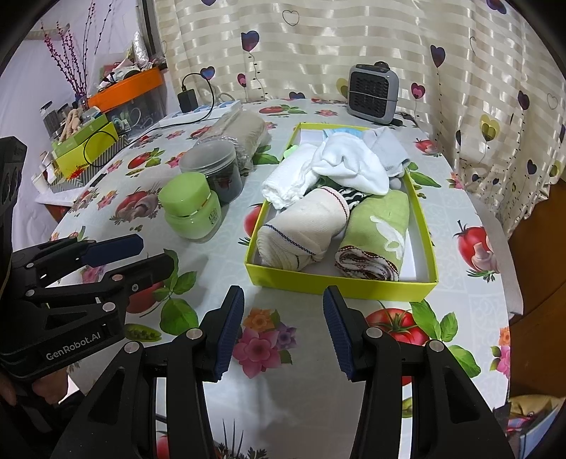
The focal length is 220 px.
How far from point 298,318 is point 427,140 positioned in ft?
1.42

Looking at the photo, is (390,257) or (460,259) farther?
(460,259)

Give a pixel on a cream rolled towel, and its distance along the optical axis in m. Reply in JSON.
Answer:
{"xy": [301, 230], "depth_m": 0.158}

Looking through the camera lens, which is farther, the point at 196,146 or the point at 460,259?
the point at 196,146

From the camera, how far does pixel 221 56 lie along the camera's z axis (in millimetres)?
455

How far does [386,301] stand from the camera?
0.525ft

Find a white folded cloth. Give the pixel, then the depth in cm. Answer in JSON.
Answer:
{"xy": [286, 180], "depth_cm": 19.3}

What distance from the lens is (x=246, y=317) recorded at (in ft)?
0.54

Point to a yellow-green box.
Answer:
(339,281)

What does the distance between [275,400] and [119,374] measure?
111 millimetres

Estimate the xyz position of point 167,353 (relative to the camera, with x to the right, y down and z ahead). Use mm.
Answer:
(-44, 45, 66)

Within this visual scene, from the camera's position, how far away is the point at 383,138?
211mm

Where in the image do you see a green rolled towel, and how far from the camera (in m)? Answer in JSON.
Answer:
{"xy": [378, 232], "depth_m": 0.160}

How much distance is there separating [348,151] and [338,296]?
12.8cm

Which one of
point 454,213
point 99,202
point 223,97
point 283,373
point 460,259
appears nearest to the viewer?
point 283,373

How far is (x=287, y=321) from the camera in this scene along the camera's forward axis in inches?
6.32

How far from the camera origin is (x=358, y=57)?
1.306 feet

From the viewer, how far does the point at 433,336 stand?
133 millimetres

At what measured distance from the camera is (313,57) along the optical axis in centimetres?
42.7

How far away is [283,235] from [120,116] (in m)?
0.77

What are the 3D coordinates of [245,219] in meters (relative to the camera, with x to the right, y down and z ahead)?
(-0.040, -0.019, 0.236)

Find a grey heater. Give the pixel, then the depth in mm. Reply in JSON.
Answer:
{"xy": [373, 94], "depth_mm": 359}

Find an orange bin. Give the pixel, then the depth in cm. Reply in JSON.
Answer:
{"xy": [127, 88], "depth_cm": 41.5}
